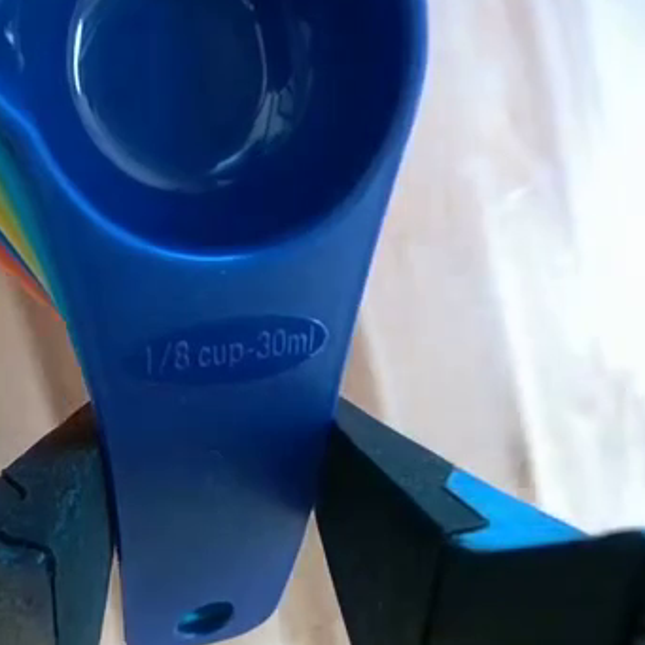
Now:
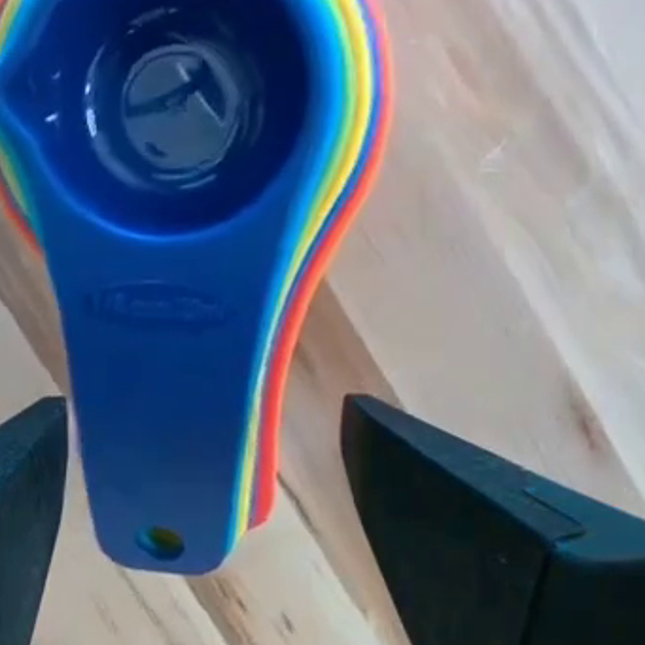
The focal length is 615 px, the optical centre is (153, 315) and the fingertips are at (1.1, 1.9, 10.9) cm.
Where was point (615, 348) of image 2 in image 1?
[559, 400]
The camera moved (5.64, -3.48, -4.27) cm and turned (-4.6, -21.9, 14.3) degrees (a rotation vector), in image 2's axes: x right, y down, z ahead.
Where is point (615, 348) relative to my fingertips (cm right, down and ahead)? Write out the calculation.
Same point in image 1: (559, 400)
Lens distortion: small
Without the rotation = (559, 400) rotated by (4.6, 21.9, -14.3) degrees = (1046, 189)
Parallax in x = 1046 - 615 = 431 px
Pixels from centre = 1046 - 153 = 893 px
Depth = (focal length · move right - pixels from centre · move ahead) / parallax = (615 · 5.64 - 893 · (-4.27)) / 431 = (3468.6 - (-3813.11)) / 431 = 7281.71 / 431 = 16.9 cm
Right of the camera ≈ 12.9 cm
Down from the camera ≈ 0.9 cm
From the fingertips = (right, down, depth) - fingertips = (12.9, 0.9, 16.9) - (1.1, 1.9, 10.9) = (11.8, -1.0, 6.0) cm
Is that point where the fingertips would close? no
